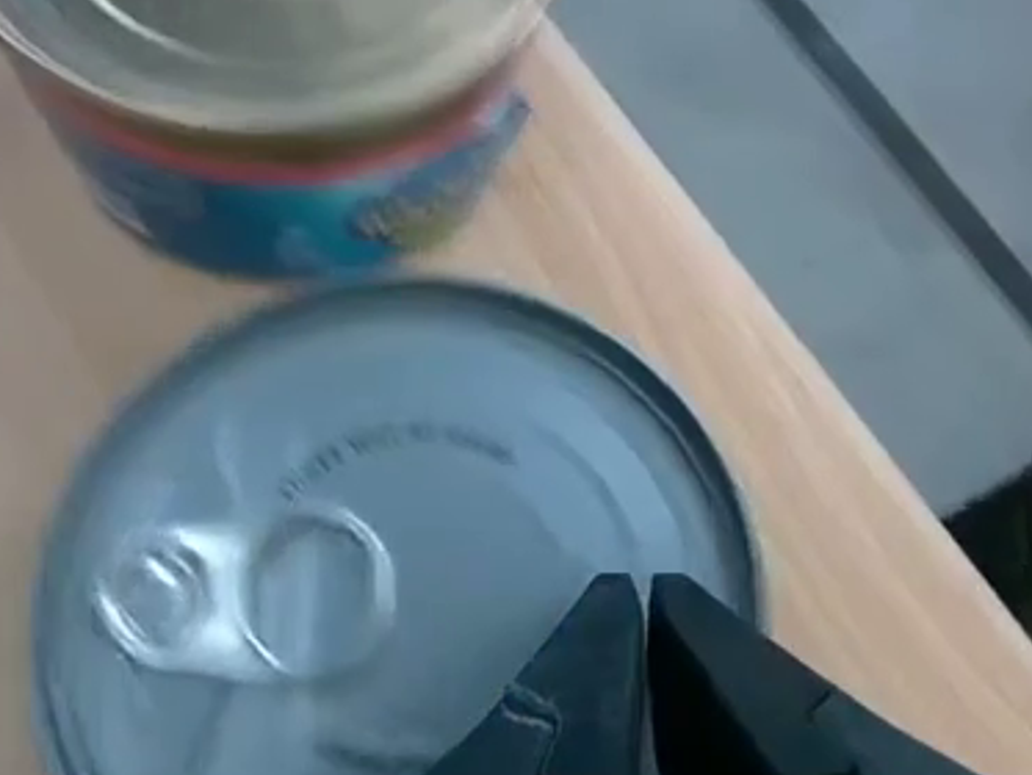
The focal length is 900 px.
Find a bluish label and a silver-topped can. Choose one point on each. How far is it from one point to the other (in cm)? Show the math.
Bluish label: pixel (242, 220), depth ≈ 13.3 cm
Silver-topped can: pixel (361, 496), depth ≈ 13.0 cm
Offset in the image plane ≈ 4.5 cm
Depth offset = 13.3 − 13.0 = 0.3 cm
Straight-line distance = √(offset in the image plane² + depth offset²) = √(4.5² + 0.3²) = 4.5 cm
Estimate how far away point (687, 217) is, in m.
0.173
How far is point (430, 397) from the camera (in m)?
0.135
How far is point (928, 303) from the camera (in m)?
1.468
